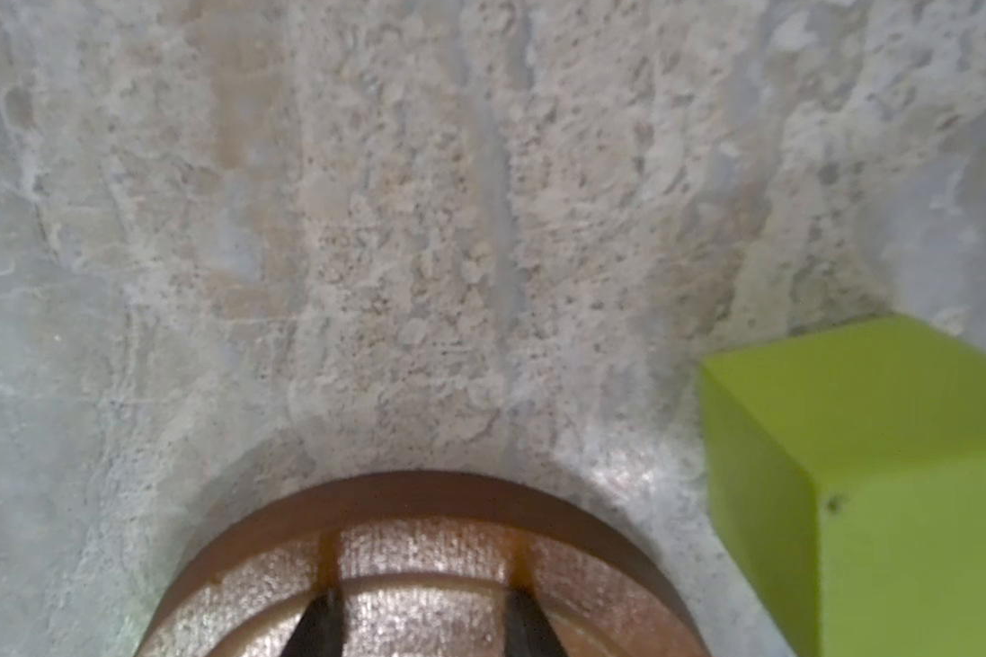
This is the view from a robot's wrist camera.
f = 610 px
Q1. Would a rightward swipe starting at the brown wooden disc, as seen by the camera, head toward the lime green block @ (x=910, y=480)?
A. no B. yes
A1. B

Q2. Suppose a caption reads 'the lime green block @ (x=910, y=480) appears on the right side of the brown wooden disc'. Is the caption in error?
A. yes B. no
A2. B

